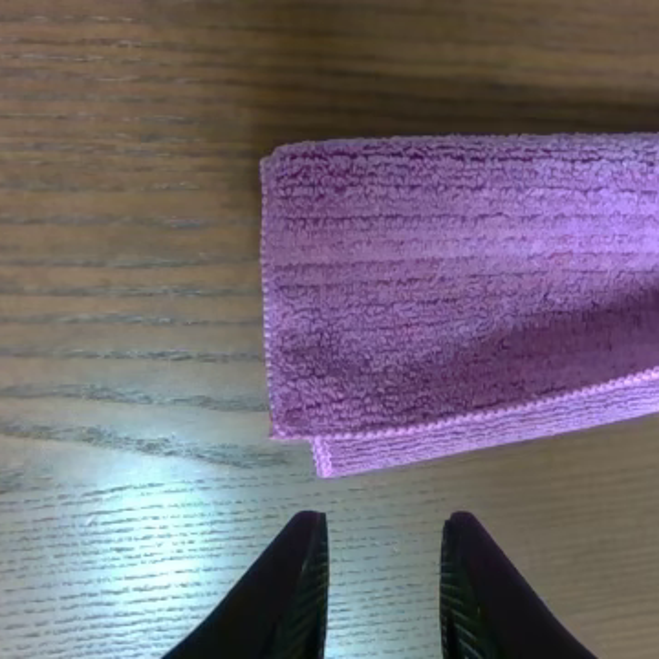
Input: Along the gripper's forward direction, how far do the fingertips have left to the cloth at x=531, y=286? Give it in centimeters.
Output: 10.5 cm
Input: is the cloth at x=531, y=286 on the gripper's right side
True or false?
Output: true
